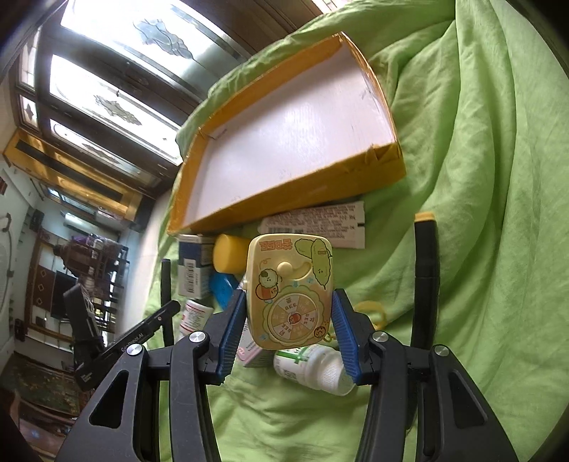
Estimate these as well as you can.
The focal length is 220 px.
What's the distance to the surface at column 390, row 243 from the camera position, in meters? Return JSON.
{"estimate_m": 0.142}

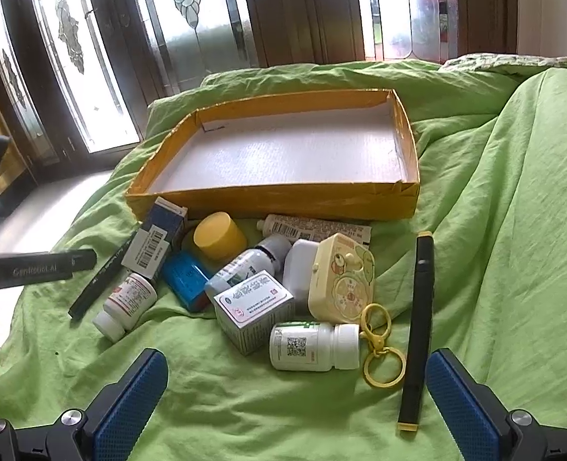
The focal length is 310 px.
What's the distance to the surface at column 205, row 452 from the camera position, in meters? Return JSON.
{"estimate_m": 0.147}

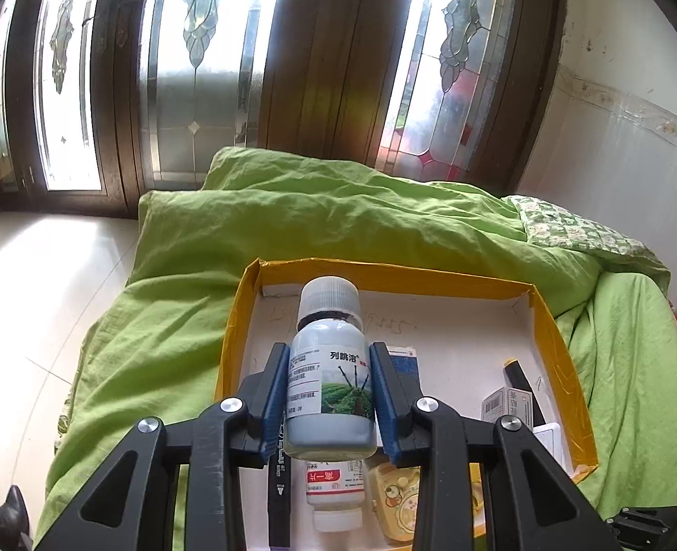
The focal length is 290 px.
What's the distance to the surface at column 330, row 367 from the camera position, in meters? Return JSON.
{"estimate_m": 0.094}

